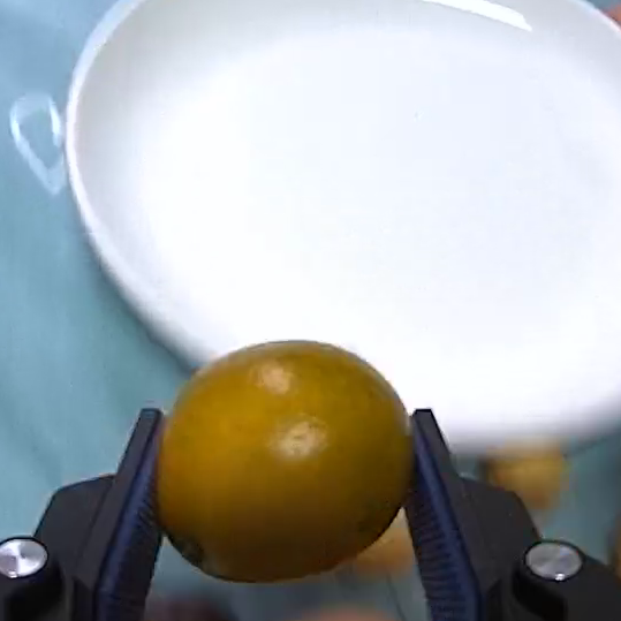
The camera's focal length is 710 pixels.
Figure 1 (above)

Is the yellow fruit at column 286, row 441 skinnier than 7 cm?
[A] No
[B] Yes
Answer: B
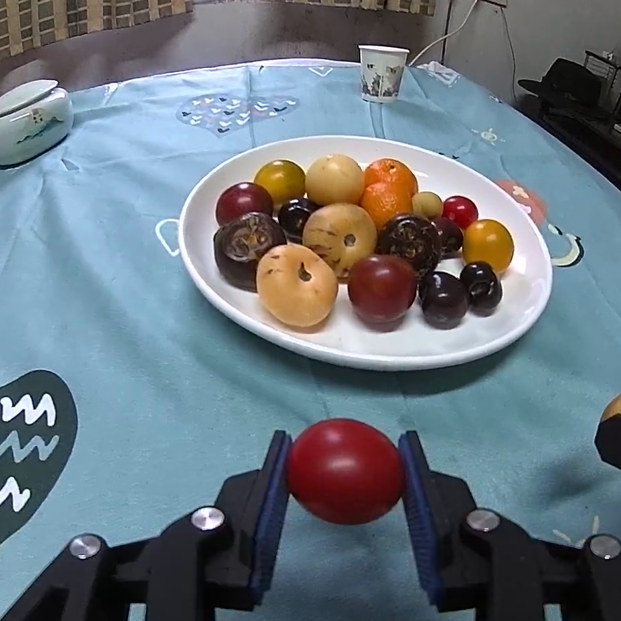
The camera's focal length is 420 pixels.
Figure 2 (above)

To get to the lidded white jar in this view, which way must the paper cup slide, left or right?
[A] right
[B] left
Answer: B
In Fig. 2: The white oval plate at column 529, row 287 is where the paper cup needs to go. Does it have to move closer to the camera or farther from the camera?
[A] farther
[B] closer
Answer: B
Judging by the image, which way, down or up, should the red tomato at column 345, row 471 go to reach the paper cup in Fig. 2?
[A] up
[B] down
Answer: A
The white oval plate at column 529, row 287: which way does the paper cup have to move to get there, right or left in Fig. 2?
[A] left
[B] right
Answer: B
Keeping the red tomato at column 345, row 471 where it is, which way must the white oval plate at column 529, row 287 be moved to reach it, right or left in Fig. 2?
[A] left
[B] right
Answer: A
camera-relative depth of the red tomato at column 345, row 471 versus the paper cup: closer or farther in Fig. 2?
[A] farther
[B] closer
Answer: B
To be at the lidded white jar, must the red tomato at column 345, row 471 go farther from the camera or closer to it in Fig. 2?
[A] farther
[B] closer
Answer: A
